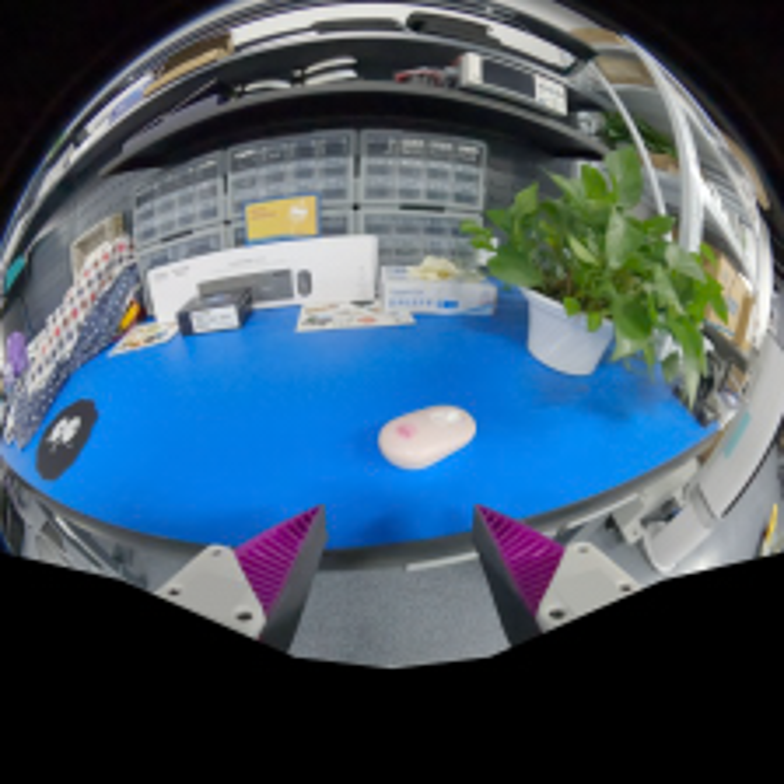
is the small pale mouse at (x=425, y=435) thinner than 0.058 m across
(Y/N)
Y.
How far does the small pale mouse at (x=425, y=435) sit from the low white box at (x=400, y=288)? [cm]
35.6 cm.
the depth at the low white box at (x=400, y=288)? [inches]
21.3 in.
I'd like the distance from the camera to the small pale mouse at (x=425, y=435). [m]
0.268 m.
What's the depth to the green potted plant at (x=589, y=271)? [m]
0.291 m.
